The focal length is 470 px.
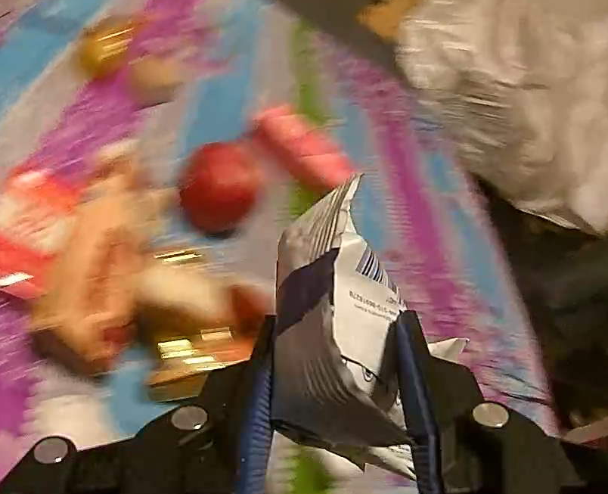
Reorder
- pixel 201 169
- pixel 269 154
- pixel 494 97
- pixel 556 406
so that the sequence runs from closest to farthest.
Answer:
pixel 201 169, pixel 269 154, pixel 494 97, pixel 556 406

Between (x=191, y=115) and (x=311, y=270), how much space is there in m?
0.387

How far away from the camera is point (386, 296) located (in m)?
0.130

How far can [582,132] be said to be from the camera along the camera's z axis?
1.381 m

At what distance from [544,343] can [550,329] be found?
0.077m

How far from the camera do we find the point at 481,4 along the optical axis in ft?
4.097

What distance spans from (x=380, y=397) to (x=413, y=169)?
664 mm

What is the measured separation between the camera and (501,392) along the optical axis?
0.491m

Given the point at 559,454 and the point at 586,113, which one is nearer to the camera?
the point at 559,454

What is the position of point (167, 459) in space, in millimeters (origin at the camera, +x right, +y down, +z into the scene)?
(-24, 36, 71)

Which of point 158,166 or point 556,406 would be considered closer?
point 158,166

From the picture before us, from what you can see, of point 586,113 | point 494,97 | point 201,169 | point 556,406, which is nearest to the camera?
point 201,169

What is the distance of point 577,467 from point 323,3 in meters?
1.133

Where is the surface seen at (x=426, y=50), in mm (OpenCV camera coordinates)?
(327, -531, 1146)

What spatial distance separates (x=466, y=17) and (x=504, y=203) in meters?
0.645

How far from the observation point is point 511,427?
72 millimetres

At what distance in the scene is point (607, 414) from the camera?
132.4cm

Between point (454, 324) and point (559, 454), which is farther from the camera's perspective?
point (454, 324)

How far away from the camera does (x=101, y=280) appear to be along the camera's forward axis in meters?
0.246

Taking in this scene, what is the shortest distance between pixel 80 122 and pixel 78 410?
244mm

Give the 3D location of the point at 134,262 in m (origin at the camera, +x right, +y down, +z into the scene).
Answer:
(-0.100, 0.010, 0.260)

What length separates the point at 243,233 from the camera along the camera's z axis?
0.412 m

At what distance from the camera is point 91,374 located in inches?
9.65
